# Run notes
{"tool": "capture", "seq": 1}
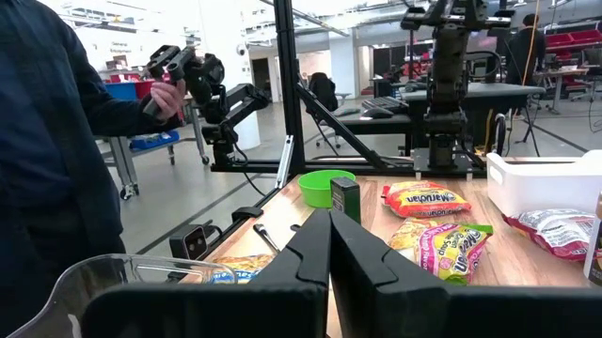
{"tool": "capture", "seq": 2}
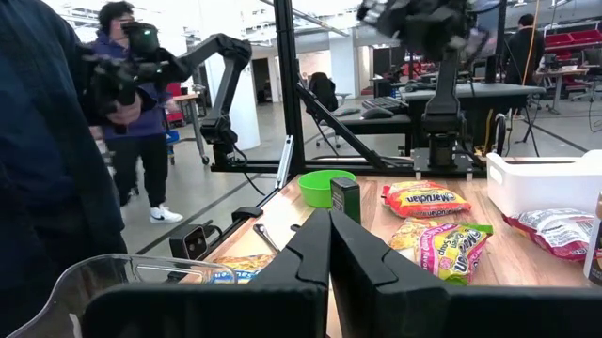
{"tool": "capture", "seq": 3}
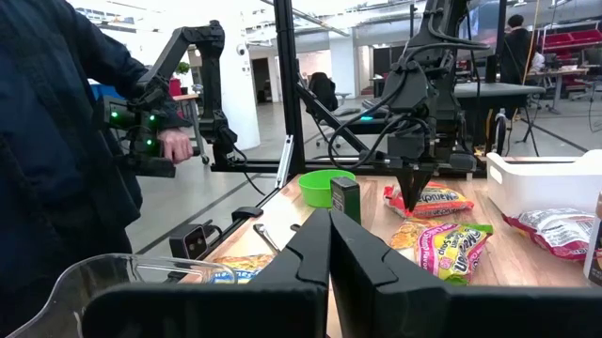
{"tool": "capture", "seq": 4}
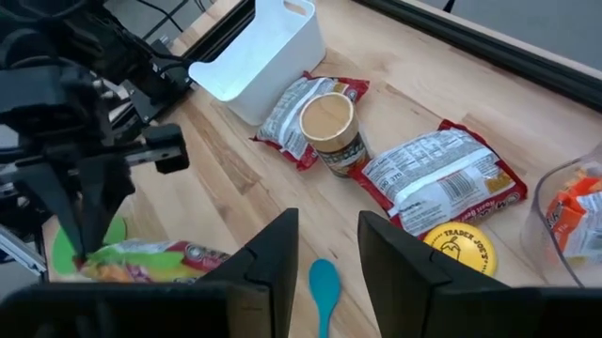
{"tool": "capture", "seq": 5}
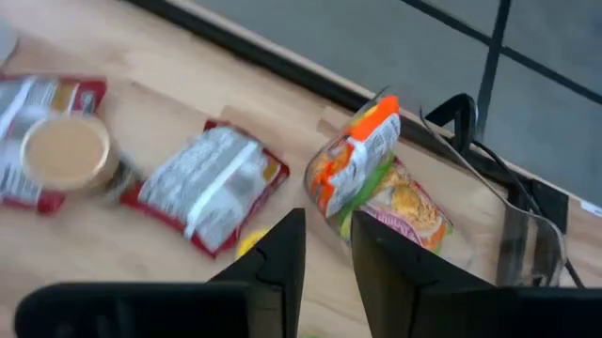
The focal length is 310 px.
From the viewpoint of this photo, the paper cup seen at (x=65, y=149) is 23.0 cm away.
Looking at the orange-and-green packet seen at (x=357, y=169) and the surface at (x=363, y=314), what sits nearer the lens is the orange-and-green packet seen at (x=357, y=169).
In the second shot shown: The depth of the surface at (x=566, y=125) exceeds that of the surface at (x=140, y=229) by 171.8 cm.
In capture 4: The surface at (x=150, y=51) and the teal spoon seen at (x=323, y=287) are 50.4 cm apart.
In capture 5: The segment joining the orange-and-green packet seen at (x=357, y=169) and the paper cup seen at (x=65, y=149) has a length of 23.5 cm.
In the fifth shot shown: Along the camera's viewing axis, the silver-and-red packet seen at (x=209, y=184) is 29.9 cm out.
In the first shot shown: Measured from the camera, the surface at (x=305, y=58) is 444.5 cm away.
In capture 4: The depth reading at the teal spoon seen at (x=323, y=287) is 34.4 cm.
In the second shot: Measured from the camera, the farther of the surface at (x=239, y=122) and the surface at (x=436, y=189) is the surface at (x=239, y=122).
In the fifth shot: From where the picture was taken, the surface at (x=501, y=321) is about 3.7 cm away.
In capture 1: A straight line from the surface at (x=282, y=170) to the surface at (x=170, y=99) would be 30.2 cm long.
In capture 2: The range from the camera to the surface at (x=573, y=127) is 411.0 cm.
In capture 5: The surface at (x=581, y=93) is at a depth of 186.3 cm.
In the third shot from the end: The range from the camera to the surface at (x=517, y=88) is 109.3 cm.
